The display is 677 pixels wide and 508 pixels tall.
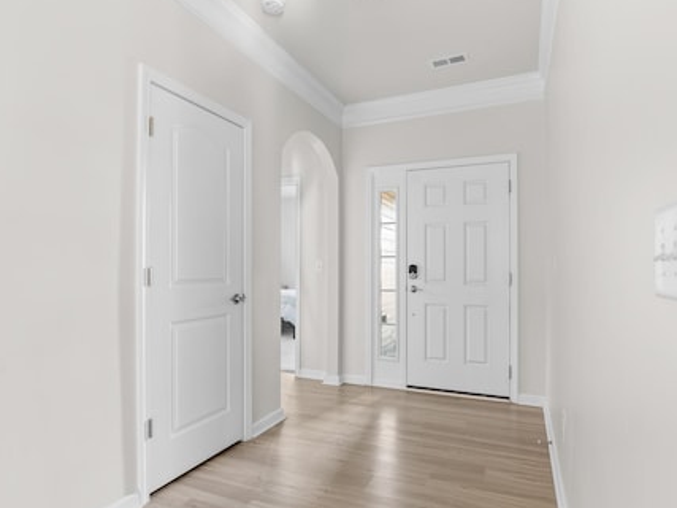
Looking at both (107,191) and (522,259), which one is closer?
(107,191)

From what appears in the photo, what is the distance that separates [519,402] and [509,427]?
0.57 metres

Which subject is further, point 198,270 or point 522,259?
point 522,259

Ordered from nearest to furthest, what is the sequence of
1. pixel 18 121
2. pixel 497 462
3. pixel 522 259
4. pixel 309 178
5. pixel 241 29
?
pixel 18 121 → pixel 497 462 → pixel 241 29 → pixel 522 259 → pixel 309 178

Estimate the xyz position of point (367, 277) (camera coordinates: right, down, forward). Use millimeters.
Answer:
(276, 221, 4075)

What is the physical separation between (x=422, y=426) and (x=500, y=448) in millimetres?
563

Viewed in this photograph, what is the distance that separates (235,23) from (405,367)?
292 cm

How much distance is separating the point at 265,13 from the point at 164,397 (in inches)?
89.3

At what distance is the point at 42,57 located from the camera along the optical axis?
1.76 metres

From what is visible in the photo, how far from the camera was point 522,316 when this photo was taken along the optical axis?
3457mm

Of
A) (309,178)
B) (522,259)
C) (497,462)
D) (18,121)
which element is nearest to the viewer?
(18,121)

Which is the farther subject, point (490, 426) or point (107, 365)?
point (490, 426)

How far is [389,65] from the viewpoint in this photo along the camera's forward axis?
3.37 m

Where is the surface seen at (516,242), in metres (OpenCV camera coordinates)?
(1.44, -0.09, 3.50)

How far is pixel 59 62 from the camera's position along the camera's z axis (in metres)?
1.82

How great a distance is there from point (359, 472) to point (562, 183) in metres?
1.83

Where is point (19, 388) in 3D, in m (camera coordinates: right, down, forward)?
(-1.14, 0.49, 1.64)

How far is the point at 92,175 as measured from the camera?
1936 mm

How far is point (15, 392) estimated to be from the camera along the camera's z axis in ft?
5.31

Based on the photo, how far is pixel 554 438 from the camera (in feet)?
7.87

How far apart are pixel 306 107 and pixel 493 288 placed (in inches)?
83.4

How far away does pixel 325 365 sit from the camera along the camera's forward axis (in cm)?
426

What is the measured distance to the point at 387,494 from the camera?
2082 millimetres
